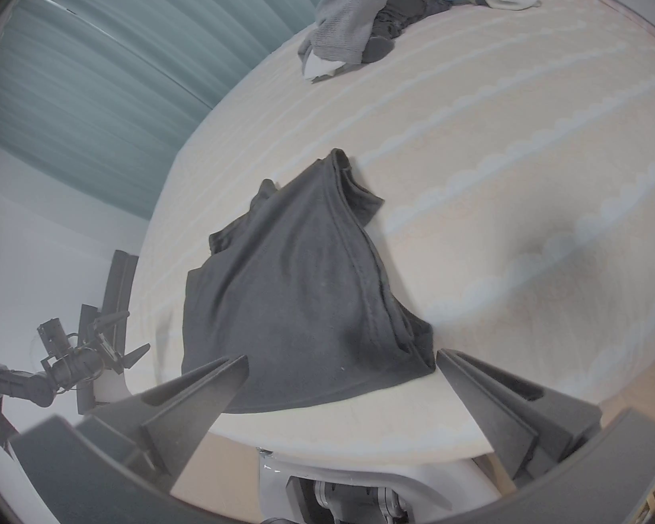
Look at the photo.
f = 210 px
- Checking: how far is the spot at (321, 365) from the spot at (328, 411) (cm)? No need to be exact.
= 4
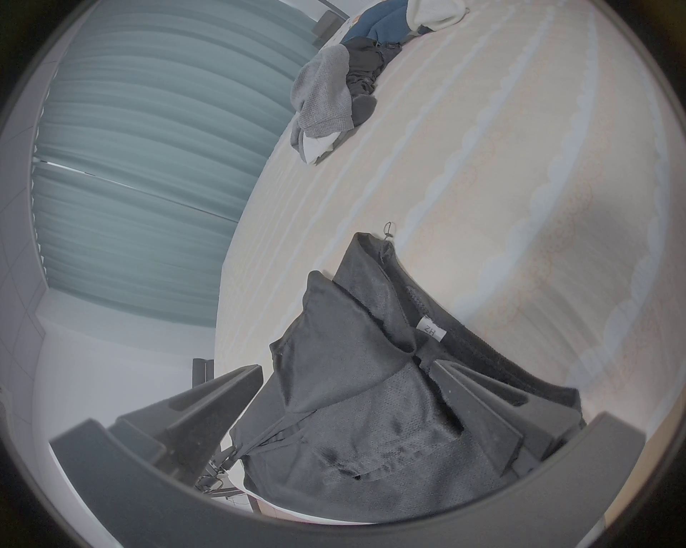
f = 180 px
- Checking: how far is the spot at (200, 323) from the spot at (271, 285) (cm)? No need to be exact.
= 249
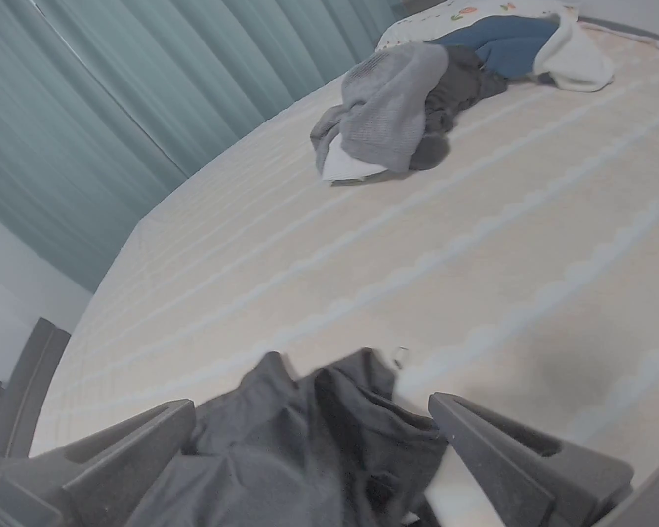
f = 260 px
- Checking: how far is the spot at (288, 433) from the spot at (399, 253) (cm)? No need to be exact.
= 17
